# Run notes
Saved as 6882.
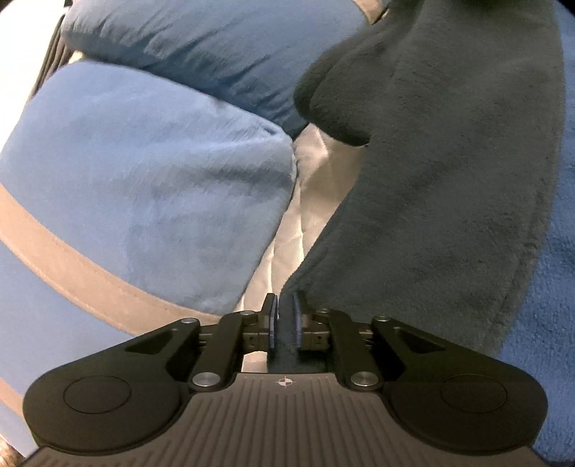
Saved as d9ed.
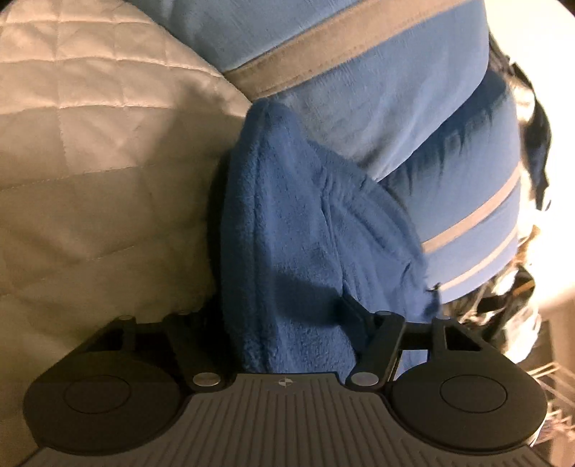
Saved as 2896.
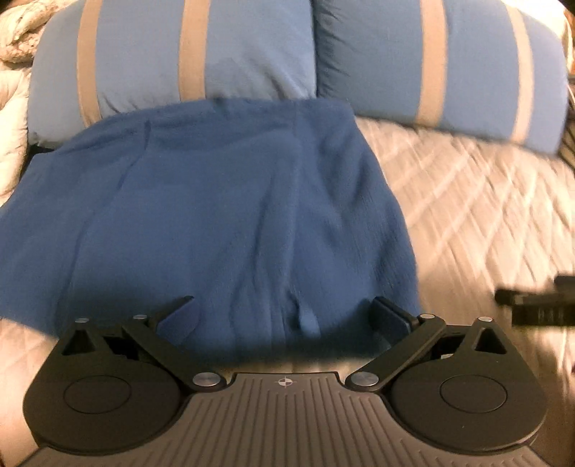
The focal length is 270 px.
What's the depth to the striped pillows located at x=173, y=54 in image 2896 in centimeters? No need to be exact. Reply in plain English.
Looks like 28 cm.
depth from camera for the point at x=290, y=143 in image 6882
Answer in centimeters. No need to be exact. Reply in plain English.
Looks like 24 cm.
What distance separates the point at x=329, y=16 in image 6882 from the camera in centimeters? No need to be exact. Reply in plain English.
That's 20 cm.
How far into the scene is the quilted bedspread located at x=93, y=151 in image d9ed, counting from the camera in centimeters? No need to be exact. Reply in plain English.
The quilted bedspread located at x=93, y=151 in image d9ed sits about 9 cm away.
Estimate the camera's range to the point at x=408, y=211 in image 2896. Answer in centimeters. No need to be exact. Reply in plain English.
Approximately 24 cm.
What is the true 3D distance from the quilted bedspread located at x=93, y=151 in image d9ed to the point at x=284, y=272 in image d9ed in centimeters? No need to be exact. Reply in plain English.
My estimate is 11 cm.
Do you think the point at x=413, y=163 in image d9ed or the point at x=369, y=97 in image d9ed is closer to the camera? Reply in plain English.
Going with the point at x=369, y=97 in image d9ed.
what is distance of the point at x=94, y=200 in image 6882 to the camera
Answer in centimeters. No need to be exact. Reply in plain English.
Around 18 cm.
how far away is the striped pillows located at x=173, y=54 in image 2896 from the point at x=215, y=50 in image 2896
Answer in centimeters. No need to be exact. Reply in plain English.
Straight line: 6 cm.
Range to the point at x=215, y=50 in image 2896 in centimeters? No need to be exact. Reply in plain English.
Roughly 28 cm.
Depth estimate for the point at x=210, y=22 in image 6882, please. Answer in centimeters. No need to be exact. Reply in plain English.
Maybe 18 cm.
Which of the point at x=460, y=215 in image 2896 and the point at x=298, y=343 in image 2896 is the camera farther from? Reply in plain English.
Farther: the point at x=460, y=215 in image 2896
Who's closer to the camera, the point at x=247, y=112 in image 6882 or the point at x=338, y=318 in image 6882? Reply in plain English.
The point at x=338, y=318 in image 6882.
